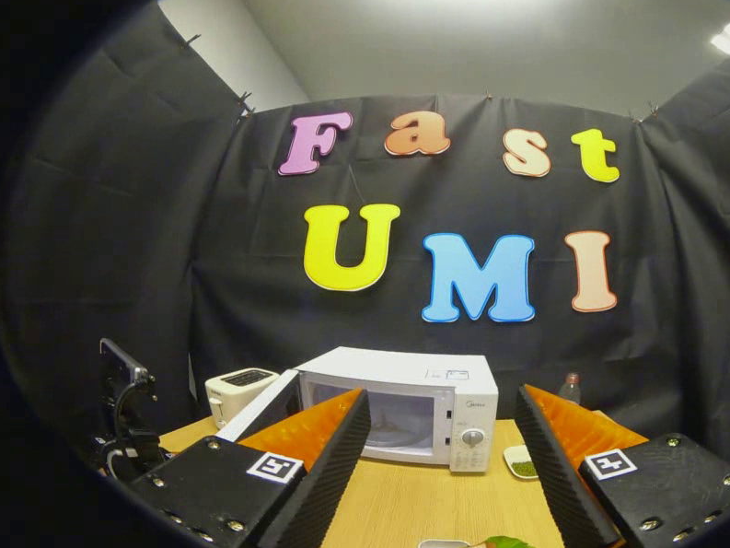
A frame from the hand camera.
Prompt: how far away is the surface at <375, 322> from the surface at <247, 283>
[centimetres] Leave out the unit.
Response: 48.2

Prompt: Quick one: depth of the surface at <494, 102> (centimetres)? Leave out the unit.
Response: 90.0

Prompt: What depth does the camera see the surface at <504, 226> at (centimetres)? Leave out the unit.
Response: 81.7

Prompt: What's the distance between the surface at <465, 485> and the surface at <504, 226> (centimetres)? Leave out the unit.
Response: 80.0

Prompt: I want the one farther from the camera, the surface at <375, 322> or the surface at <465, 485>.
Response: surface at <375, 322>

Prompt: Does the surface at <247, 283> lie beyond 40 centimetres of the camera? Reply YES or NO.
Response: YES

